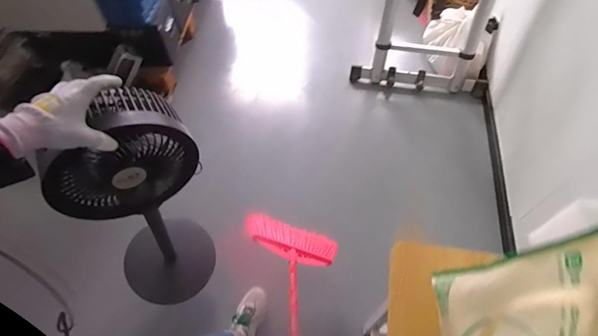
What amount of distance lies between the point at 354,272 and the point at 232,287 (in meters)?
0.440

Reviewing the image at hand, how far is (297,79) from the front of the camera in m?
2.548

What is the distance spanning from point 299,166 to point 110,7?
3.867ft

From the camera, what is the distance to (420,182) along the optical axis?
6.393ft

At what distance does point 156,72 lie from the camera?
68.23 inches

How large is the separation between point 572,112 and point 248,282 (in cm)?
116.7

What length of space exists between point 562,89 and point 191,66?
1705 mm

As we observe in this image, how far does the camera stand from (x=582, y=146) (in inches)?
40.69

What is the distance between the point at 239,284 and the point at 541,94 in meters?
1.232

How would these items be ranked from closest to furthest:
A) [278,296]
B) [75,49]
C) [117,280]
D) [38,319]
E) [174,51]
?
[38,319]
[117,280]
[278,296]
[75,49]
[174,51]

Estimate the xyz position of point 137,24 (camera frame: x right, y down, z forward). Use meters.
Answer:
(-0.692, -0.614, 1.562)

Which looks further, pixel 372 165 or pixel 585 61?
pixel 372 165

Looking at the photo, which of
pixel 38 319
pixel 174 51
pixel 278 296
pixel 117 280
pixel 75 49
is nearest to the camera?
pixel 38 319

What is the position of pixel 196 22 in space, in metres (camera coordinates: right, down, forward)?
(-0.569, -0.811, 2.034)

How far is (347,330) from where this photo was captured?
1.063 meters

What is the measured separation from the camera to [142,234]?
1192 millimetres

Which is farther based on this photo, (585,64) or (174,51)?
(174,51)

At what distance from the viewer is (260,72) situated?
2.555 meters

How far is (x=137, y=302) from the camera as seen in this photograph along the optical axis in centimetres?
115.4

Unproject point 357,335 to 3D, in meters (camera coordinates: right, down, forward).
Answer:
(0.168, 0.483, 1.050)

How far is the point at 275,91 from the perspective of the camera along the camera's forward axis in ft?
8.441

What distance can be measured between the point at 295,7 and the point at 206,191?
1378 mm
